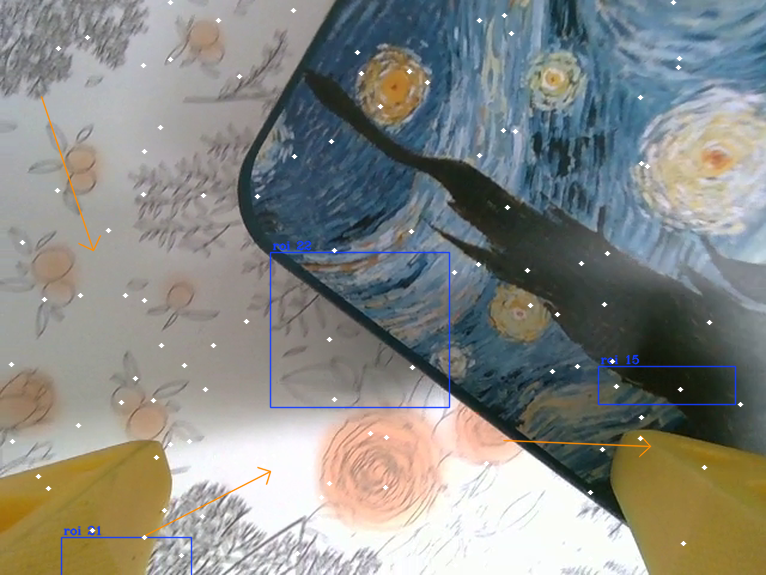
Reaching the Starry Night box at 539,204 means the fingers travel 31 mm right, 44 mm up and 29 mm forward.
